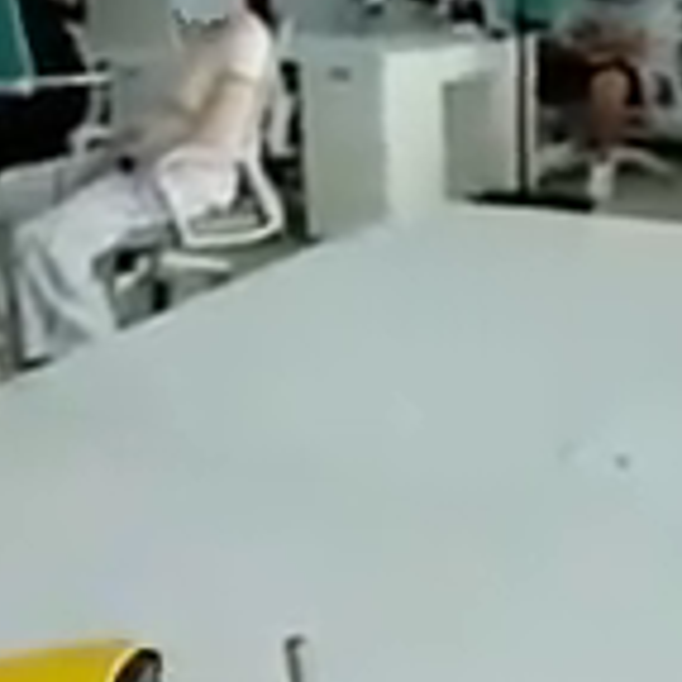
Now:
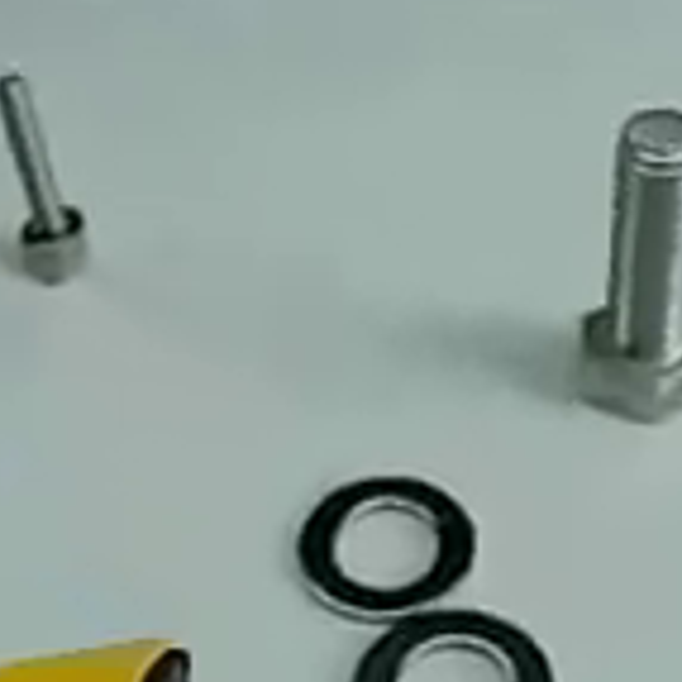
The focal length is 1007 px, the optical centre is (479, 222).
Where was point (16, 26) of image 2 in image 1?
[253, 518]
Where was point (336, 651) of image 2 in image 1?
out of view
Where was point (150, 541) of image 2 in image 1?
out of view
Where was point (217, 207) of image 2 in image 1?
out of view
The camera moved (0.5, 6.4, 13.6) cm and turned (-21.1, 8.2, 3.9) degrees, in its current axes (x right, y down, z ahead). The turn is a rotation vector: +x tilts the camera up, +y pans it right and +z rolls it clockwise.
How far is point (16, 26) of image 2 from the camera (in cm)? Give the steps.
In image 1: (253, 518)
Lens distortion: too large to triangulate
Depth ≈ 41.0 cm
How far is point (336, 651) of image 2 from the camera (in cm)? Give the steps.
In image 1: out of view, so can't triangulate
Depth ≈ 16.7 cm
